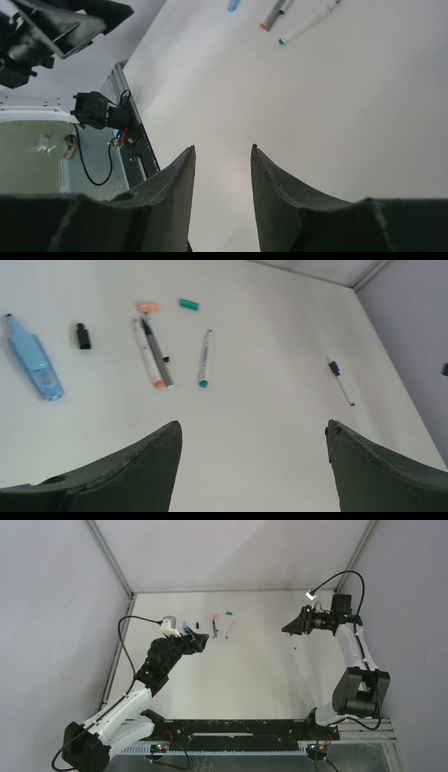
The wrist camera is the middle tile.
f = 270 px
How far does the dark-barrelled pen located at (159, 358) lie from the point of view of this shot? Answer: 38.3 centimeters.
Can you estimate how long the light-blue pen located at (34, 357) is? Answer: 11.5 centimeters.
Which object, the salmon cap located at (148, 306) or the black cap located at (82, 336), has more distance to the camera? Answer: The salmon cap.
